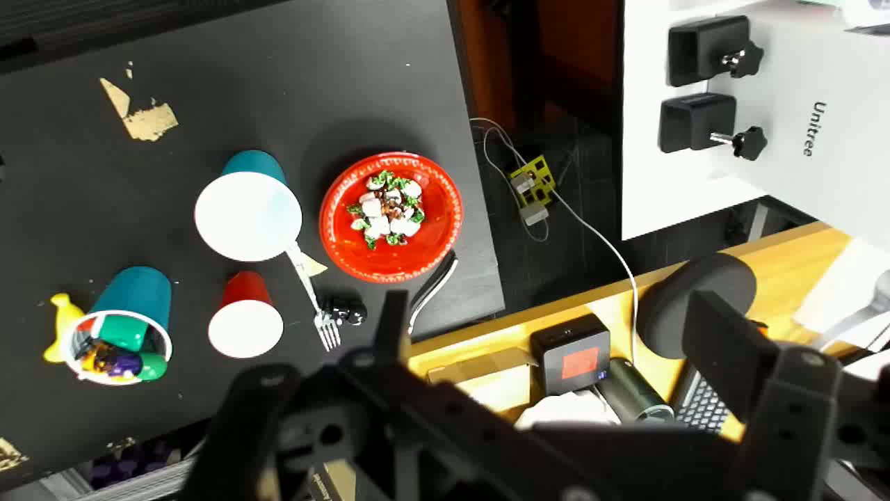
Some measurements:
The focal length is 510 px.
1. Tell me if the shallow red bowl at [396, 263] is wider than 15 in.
no
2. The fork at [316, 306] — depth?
~28.4 in
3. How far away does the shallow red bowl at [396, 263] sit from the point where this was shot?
~27.3 in
